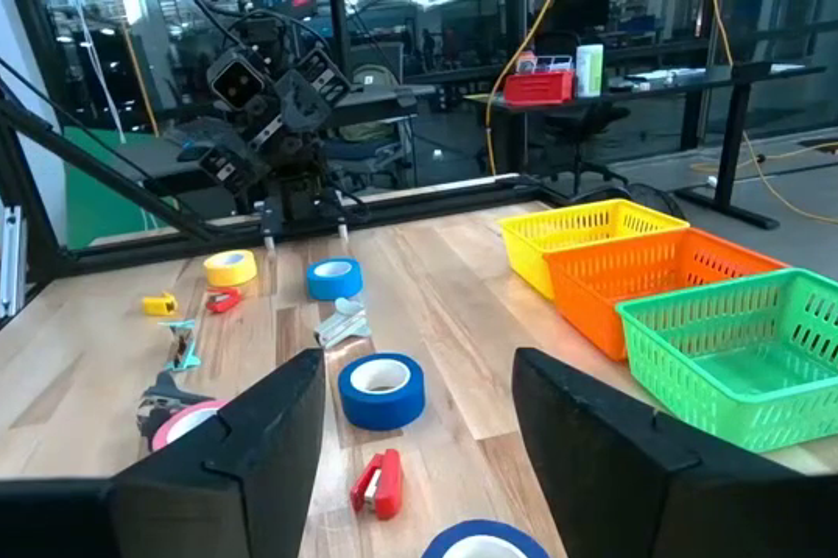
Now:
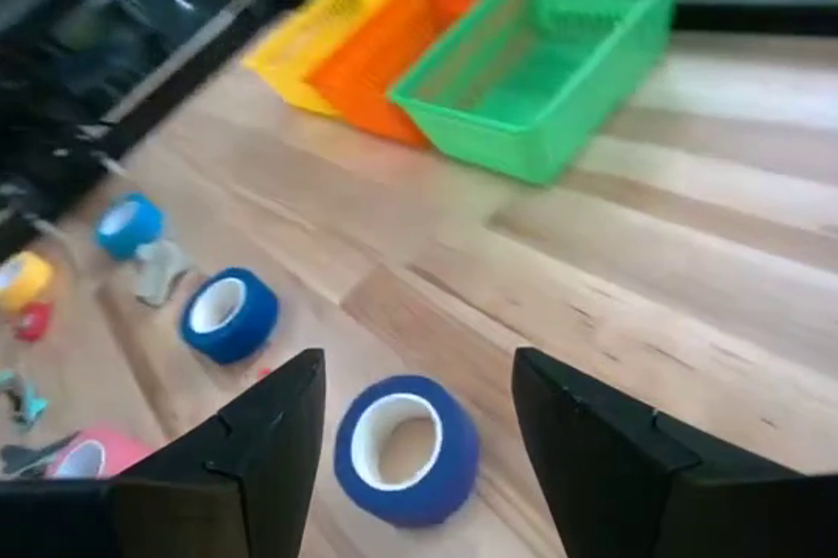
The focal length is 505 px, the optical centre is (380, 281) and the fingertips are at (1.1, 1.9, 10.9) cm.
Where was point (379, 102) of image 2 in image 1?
[601, 305]
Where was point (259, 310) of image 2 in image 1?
[408, 403]
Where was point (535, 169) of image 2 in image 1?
[728, 434]
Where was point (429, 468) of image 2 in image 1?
out of view
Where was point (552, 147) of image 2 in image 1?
[753, 429]
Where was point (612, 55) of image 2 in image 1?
out of view
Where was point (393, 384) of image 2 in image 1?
[498, 528]
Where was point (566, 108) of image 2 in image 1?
[780, 406]
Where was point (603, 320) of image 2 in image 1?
out of view
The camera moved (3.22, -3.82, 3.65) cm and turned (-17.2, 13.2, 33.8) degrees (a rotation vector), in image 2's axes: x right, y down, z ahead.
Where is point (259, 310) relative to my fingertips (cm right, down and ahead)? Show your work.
In image 1: (408, 403)
Lens distortion: small
Without the rotation = (408, 403) rotated by (17.2, -13.2, -33.8) degrees = (316, 255)
Shift in x = 316 - 259 = 57 px
Pixels from centre = 316 - 380 = -64 px
Depth = (focal length * move right - pixels from centre * move ahead) / shift = (505 * 3.22 - (-64) * 3.65) / 57 = (1626.1 - (-233.6)) / 57 = 1859.7 / 57 = 32.6 cm
Right of the camera = (x - centre x) * depth / focal length = (259 - 380) * 32.6 / 505 = -7.8 cm
Down from the camera = (y - centre y) * depth / focal length = (310 - 281) * 32.6 / 505 = 1.9 cm
From the fingertips = (right, down, depth) - fingertips = (-7.8, 1.9, 32.6) - (1.1, 1.9, 10.9) = (-8.9, 0.0, 21.7) cm
Is that point where the fingertips would close? no
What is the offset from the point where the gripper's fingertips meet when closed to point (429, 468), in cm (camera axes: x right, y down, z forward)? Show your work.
In image 1: out of view, so can't triangulate
Estimated depth ~ 20.3 cm
Right of the camera = (x - centre x) * depth / focal length = (429 - 380) * 20.3 / 505 = 2.0 cm
Down from the camera = (y - centre y) * depth / focal length = (468 - 281) * 20.3 / 505 = 7.5 cm
From the fingertips = (right, down, depth) - fingertips = (2.0, 7.5, 20.3) - (1.1, 1.9, 10.9) = (0.9, 5.6, 9.4) cm
Is that point where the fingertips would close? no
